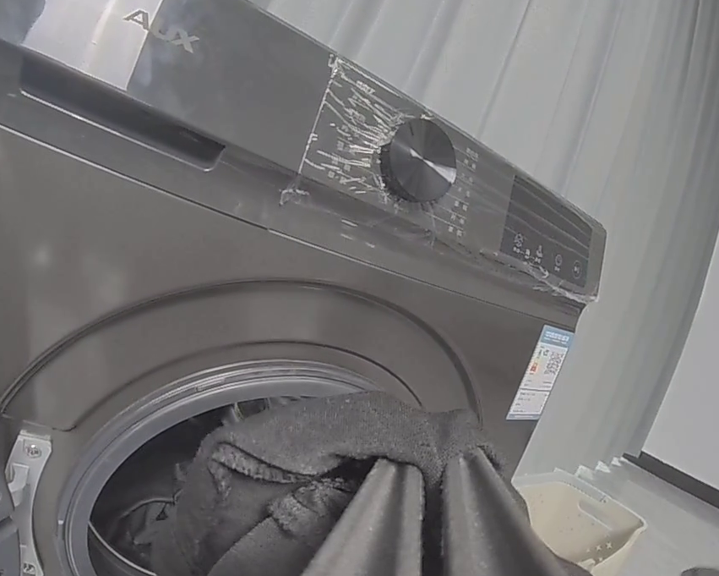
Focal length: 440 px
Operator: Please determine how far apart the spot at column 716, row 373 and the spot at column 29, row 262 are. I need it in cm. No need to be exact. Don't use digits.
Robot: two hundred seventy-five centimetres
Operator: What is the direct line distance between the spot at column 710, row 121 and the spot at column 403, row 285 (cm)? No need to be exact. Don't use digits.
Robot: two hundred thirty-four centimetres
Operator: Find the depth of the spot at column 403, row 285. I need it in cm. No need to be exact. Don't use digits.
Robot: thirty-four centimetres
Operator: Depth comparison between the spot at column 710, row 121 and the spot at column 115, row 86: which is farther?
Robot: the spot at column 710, row 121
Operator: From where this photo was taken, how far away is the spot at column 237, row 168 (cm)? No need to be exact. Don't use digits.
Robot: twenty-six centimetres
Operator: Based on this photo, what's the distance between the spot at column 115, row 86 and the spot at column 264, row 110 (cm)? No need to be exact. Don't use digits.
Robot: nine centimetres
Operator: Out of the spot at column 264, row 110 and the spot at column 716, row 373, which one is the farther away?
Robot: the spot at column 716, row 373
